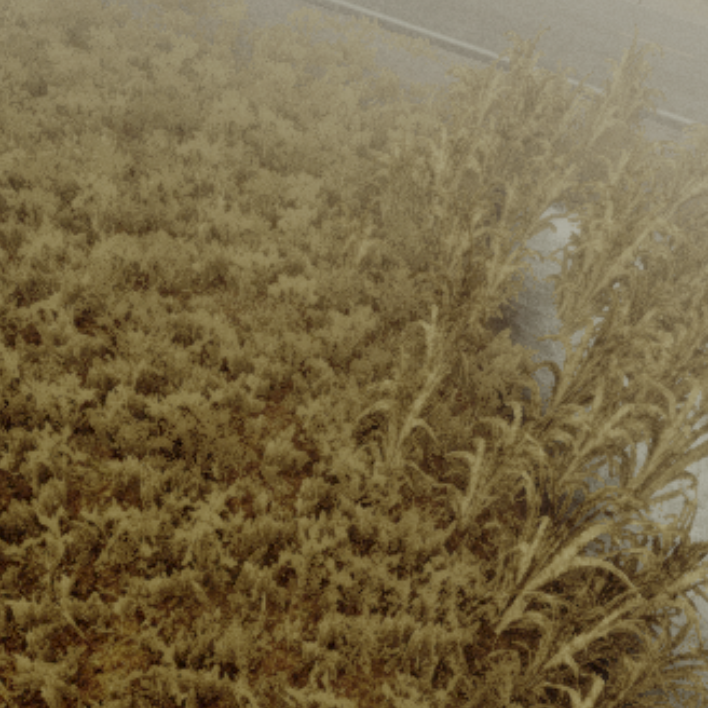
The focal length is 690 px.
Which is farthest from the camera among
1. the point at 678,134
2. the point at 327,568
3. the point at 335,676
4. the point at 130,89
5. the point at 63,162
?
the point at 678,134

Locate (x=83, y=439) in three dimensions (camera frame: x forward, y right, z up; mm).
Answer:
(5941, -2252, -729)

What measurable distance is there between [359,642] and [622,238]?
4772 millimetres

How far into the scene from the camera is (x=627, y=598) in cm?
455

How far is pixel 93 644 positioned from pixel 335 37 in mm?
11615

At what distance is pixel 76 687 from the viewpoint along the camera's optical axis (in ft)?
14.4

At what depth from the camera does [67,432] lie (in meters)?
5.64

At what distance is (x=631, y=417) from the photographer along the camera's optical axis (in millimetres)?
5584

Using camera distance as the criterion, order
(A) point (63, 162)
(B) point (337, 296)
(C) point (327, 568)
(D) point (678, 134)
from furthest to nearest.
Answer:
(D) point (678, 134)
(A) point (63, 162)
(B) point (337, 296)
(C) point (327, 568)

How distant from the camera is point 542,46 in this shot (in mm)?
14188

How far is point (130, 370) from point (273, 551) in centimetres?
209

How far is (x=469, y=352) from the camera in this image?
6859 mm

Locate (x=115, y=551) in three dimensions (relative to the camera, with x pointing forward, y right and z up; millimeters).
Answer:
(5024, -1692, -1426)

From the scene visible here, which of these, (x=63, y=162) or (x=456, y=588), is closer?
(x=456, y=588)

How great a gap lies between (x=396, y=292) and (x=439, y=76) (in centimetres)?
690

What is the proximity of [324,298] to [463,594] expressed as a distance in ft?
11.8

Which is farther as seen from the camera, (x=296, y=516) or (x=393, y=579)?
(x=296, y=516)

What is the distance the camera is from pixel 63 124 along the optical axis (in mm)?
9500

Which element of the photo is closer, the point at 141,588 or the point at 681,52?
the point at 141,588

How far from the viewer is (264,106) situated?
9681mm

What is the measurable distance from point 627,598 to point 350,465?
89.1 inches

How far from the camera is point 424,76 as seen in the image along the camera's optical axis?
12.6 meters

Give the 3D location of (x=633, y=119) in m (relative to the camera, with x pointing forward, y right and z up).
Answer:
(10.82, 4.46, 3.69)
